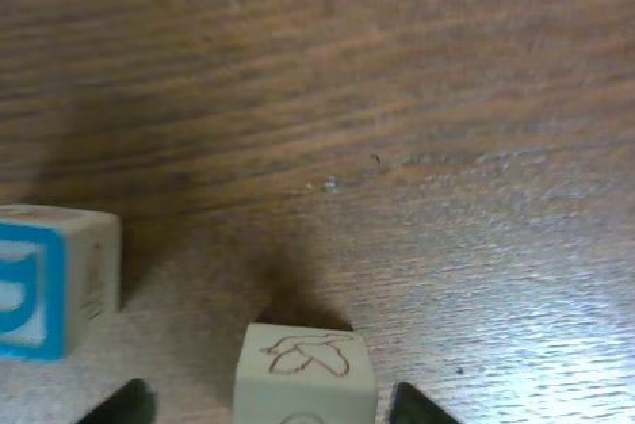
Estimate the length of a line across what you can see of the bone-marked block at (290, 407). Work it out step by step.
Actual size ≈ 2.8 cm
Endpoints: (233, 404), (375, 413)
Size in pixels = √((375 − 233)² + (413 − 404)²) = 142 px
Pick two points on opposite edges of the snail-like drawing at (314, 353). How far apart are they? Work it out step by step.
Actual size ≈ 1.8 cm
Endpoints: (261, 351), (343, 355)
Size in pixels = √((343 − 261)² + (355 − 351)²) = 82 px
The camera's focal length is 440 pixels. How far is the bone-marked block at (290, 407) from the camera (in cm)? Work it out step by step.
Depth = focal length × actual size / size in pixels = 440 × 2.8 / 142 = 8.7 cm
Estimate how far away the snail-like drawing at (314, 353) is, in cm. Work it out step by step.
Depth = focal length × actual size / size in pixels = 440 × 1.8 / 82 = 9.7 cm
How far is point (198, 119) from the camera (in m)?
0.11
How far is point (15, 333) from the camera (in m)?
0.09
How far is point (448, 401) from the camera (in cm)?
12.3
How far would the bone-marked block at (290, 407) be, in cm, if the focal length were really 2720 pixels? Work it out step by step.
Depth = focal length × actual size / size in pixels = 2720 × 2.8 / 142 = 53.6 cm
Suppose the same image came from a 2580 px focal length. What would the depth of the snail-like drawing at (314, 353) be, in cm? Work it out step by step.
Depth = focal length × actual size / size in pixels = 2580 × 1.8 / 82 = 56.6 cm
